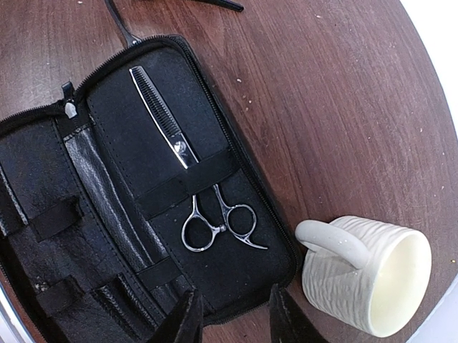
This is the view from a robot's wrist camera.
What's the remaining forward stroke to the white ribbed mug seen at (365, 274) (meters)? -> 0.037m forward.
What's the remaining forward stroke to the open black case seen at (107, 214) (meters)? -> 0.069m forward.
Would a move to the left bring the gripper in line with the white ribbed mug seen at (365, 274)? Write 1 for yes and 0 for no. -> 0
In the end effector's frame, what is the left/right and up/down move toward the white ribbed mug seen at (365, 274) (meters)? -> You'd move 0.090m right and 0.035m down.
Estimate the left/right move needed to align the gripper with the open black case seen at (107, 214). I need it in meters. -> Estimate: 0.092m left.
